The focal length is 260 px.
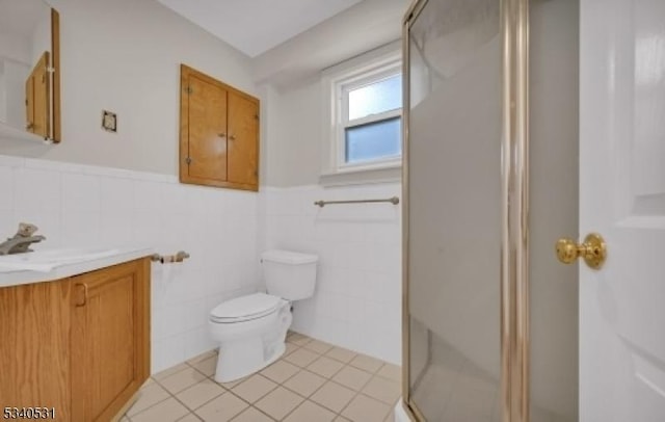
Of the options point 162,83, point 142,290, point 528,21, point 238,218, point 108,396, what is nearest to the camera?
point 528,21

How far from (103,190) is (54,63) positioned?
2.02 feet

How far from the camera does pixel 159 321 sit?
1569 mm

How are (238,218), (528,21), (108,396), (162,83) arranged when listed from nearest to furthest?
(528,21), (108,396), (162,83), (238,218)

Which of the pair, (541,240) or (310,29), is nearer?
(541,240)

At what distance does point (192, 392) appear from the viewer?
1378 millimetres

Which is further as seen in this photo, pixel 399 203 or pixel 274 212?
pixel 274 212

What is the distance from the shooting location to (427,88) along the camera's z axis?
93cm

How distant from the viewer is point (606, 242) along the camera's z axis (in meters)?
0.45

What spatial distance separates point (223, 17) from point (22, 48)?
3.50 feet

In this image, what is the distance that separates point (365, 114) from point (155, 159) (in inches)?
56.9

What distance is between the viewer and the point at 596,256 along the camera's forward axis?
0.46m

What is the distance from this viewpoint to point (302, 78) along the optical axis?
84.0 inches

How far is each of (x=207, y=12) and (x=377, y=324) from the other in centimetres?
237

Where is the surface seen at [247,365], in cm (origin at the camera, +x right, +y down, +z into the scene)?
(-51, 93, 154)

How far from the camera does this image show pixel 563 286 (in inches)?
22.8

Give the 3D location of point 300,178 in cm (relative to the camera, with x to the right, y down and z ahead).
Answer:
(-26, -27, 213)

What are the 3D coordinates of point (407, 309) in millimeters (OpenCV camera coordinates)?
(309, 403, 1052)

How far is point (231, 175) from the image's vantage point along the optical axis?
1.99 metres

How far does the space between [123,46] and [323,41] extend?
1.20m

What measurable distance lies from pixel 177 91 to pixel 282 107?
83 centimetres

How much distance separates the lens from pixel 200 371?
1.58m

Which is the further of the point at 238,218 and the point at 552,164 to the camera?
the point at 238,218
